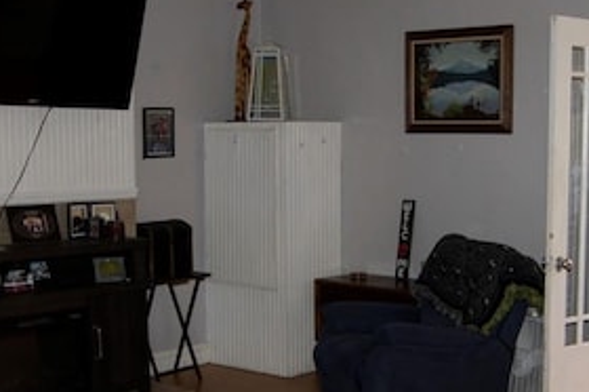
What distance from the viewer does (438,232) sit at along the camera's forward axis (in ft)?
20.7

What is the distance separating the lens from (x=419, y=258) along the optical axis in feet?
21.1

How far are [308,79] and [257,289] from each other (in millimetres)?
1438

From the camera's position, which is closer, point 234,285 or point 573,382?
point 573,382

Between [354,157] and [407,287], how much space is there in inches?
41.5

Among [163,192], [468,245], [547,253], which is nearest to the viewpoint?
[547,253]

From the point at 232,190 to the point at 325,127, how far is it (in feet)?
2.33

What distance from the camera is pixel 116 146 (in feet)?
20.0

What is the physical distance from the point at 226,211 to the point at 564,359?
2585mm

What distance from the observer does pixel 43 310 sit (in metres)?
5.29

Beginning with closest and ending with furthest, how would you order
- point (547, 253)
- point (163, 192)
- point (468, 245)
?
point (547, 253) < point (468, 245) < point (163, 192)

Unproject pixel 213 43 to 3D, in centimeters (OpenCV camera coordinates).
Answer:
(-52, -98, 691)

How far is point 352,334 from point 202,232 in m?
1.65

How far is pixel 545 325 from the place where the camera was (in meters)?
4.86

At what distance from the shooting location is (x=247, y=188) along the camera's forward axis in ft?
21.7

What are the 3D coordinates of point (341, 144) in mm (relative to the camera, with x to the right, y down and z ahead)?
(309, -331, 6820)

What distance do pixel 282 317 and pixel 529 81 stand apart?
2.07 meters

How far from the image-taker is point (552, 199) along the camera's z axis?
4.77 meters

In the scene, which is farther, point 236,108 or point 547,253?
point 236,108

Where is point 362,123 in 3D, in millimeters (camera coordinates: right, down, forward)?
(436, -458, 6690)

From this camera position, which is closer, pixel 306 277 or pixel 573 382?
pixel 573 382

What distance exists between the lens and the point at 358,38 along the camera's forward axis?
21.9 ft

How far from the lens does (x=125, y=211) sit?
6.12m
